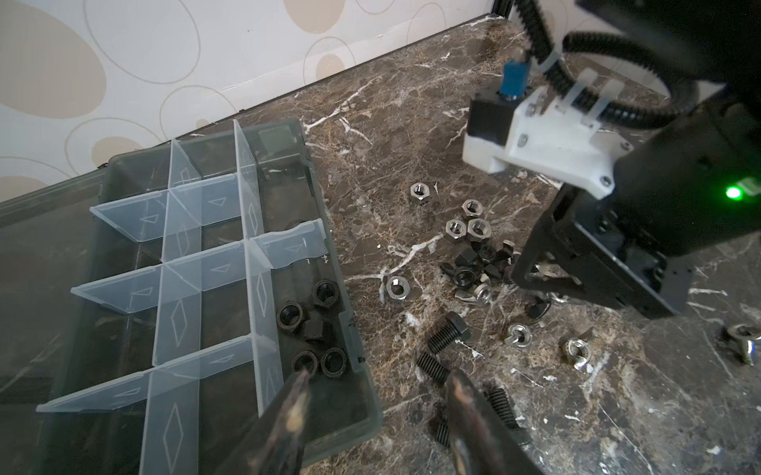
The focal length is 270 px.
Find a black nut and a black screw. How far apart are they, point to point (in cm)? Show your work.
Black nut: at (326, 294), depth ≈ 24.1 cm
Black screw: at (456, 330), depth ≈ 22.0 cm
Offset across the image ≈ 11.3 cm
Depth offset = 24.1 − 22.0 = 2.1 cm
Straight-line distance = √(offset across the image² + depth offset²) = √(11.3² + 2.1²) = 11.5 cm
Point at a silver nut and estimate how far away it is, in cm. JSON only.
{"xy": [479, 228], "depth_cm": 28.6}
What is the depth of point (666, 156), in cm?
12.0
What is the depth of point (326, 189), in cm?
31.8
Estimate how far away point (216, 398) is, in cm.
20.8
